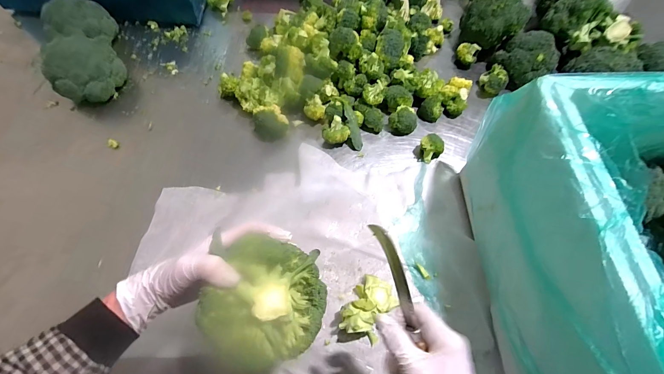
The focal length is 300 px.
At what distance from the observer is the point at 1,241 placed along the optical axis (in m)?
0.53

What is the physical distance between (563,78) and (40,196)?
87.6cm

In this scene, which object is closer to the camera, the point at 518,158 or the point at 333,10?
the point at 518,158

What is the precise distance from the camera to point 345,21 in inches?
25.12

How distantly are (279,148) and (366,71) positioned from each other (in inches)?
9.79

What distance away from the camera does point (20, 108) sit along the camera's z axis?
25.23 inches

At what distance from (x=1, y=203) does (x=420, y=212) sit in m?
0.78

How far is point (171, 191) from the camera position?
1.864 ft

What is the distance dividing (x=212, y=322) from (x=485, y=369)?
420 mm

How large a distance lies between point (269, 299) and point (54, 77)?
639 mm

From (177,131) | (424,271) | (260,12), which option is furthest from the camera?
(260,12)

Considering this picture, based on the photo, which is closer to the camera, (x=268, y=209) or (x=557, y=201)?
(x=557, y=201)

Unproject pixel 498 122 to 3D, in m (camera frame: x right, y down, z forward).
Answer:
(0.259, -0.100, 0.473)

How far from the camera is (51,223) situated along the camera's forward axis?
0.55 meters

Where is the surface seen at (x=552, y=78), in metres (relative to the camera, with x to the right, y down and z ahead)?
(0.282, -0.138, 0.388)

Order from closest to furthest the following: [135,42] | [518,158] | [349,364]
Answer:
[518,158] → [349,364] → [135,42]

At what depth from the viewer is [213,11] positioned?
793 mm

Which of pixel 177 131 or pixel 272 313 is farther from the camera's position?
pixel 177 131

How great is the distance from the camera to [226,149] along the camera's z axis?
2.075 feet

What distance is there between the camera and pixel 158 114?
2.154ft

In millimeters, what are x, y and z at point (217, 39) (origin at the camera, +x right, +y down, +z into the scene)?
(-288, -371, 763)

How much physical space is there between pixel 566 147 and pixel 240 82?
0.57 metres

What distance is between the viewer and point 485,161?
1.588 feet
